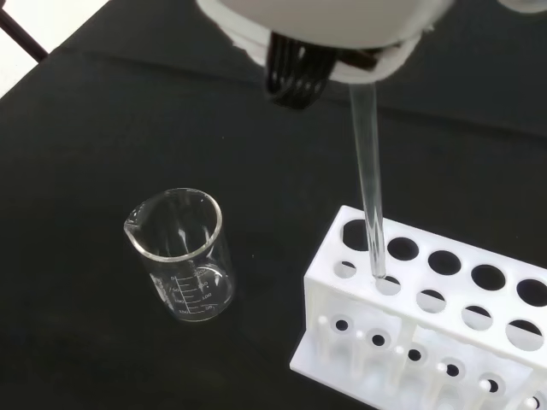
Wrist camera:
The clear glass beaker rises 9.8 cm from the table.
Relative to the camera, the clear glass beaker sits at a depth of 43.6 cm.
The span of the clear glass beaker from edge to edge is 6.2 cm.
